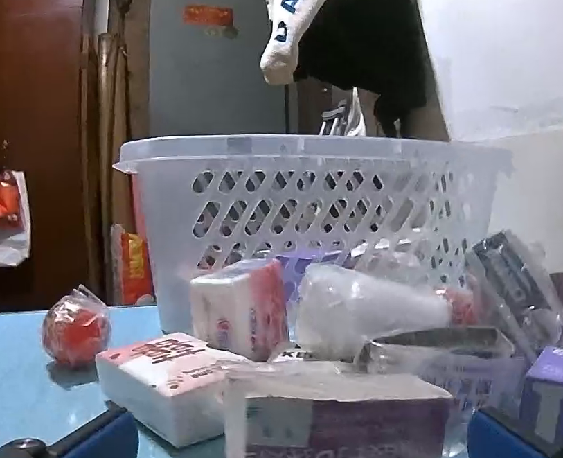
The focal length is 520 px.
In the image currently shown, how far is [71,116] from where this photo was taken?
88.79 inches

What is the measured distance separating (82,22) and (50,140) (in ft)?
1.962

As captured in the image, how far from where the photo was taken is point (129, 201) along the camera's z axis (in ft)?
8.801

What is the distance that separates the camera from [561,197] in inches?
37.45

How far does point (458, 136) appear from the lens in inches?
51.59

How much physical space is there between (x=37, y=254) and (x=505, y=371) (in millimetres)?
2394

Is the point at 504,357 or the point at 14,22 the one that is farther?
the point at 14,22

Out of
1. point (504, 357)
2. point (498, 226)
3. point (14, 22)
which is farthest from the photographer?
point (14, 22)

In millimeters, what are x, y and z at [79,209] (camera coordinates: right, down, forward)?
(-942, -108, 2294)

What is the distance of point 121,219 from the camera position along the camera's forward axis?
263.3cm

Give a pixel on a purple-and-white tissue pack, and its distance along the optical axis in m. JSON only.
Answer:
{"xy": [336, 443], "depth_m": 0.136}

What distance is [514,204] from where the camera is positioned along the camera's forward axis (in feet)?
3.610

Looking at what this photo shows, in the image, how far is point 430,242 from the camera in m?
0.357

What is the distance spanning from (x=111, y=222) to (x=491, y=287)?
2566 millimetres

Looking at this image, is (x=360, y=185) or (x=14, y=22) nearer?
(x=360, y=185)

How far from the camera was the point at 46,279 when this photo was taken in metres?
2.253

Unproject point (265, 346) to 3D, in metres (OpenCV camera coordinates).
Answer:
(-0.009, 0.061, 0.266)

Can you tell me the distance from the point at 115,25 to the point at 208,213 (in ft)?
9.386
